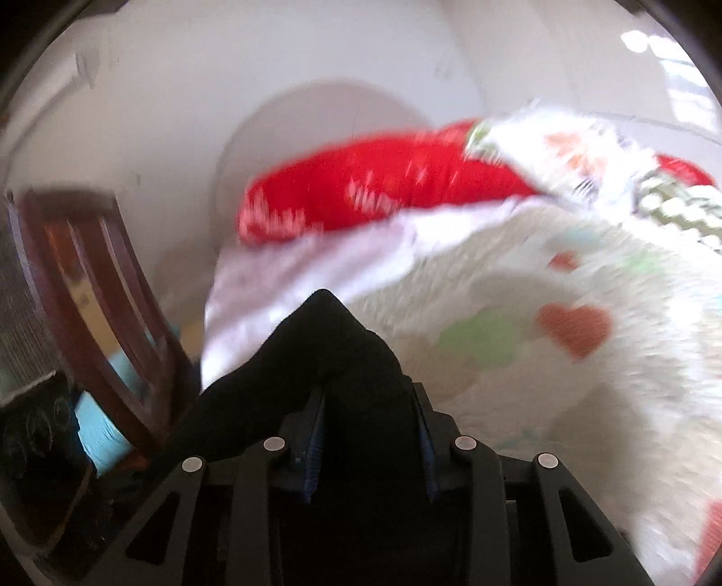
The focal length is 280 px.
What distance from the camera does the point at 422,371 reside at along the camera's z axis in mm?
293

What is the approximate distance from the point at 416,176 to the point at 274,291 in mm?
441

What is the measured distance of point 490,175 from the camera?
1.825 ft

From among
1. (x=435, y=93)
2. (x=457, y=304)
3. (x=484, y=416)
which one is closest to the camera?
(x=484, y=416)

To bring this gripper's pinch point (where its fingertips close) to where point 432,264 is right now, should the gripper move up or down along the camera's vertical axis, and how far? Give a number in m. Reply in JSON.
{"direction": "up", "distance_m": 0.133}

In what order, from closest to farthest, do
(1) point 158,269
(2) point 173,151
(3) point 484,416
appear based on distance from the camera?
(3) point 484,416 → (2) point 173,151 → (1) point 158,269

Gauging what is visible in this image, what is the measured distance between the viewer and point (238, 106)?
1.037 meters

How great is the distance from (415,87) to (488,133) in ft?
4.569

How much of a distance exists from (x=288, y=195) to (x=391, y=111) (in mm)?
1214

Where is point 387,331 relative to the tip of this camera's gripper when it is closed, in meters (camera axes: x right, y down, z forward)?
(0.032, -0.022, 0.241)

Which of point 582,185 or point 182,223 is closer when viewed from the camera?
point 582,185

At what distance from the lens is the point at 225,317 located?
1.925ft

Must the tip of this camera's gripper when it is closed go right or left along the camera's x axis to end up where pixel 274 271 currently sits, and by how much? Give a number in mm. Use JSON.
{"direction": "left", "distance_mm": 245}

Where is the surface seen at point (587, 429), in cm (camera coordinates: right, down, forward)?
(18.8, 9.2, 16.4)

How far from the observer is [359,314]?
42.3cm

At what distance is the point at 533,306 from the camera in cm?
30.6

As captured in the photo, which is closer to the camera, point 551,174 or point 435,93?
point 551,174

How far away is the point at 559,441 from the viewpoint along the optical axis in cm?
16.9

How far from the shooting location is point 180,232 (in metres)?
1.184

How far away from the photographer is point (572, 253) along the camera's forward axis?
1.144ft

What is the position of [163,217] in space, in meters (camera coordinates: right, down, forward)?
(-1.034, -0.530, 1.104)

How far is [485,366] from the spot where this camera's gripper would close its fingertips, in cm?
18.6

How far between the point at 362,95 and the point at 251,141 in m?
0.720

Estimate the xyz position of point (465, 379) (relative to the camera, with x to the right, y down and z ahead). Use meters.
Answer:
(0.103, 0.060, 0.263)

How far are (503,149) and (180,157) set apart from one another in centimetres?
143.0
